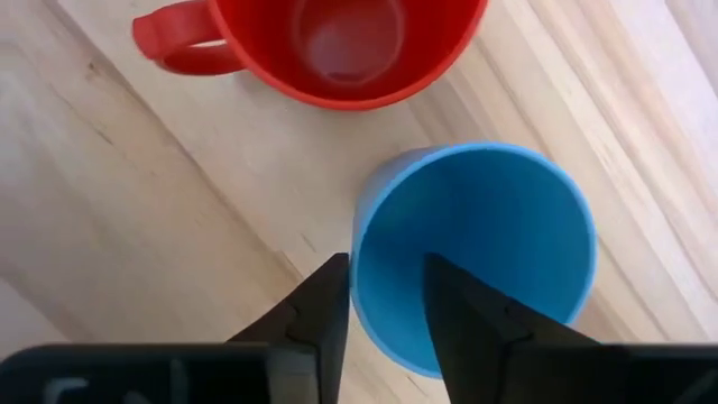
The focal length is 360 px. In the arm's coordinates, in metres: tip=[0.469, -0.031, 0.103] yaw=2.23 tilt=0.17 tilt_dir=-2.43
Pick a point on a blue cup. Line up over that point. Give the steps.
Blue cup: pixel (477, 253)
Spot straight below the gripper: (377, 201)
Error right in the picture ≈ 0.045 m
Error up in the picture ≈ -0.016 m
Picture right, in the arm's axes = (cos(yaw), sin(yaw)) = (cos(2.23), sin(2.23)) = (-0.612, 0.790)
Picture up, in the arm's axes = (-sin(yaw), cos(yaw)) = (-0.790, -0.612)
Move = error right · picture right + error up · picture up = 0.045 · (-0.612, 0.790) + (-0.016) · (-0.790, -0.612) = (-0.015, 0.045) m
Target = tip + move = (0.469, -0.031) + (-0.015, 0.045) = (0.454, 0.014) m
Length of the move = √((-0.015)² + 0.045²) = 0.047 m
Lined up already (within 0.02 m)? 0.047 ≥ 0.02, so no
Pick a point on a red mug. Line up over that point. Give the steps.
Red mug: pixel (336, 45)
Spot straight below the gripper: (377, 201)
Error right in the picture ≈ -0.023 m
Error up in the picture ≈ 0.086 m
Picture right, in the arm's axes = (cos(yaw), sin(yaw)) = (cos(2.23), sin(2.23)) = (-0.612, 0.790)
Picture up, in the arm's axes = (-sin(yaw), cos(yaw)) = (-0.790, -0.612)
Move = error right · picture right + error up · picture up = -0.023 · (-0.612, 0.790) + 0.086 · (-0.790, -0.612) = (-0.054, -0.071) m
Target = tip + move = (0.469, -0.031) + (-0.054, -0.071) = (0.415, -0.102) m
Length of the move = √((-0.054)² + (-0.071)²) = 0.089 m
Lined up already (within 0.02 m)? 0.089 ≥ 0.02, so no
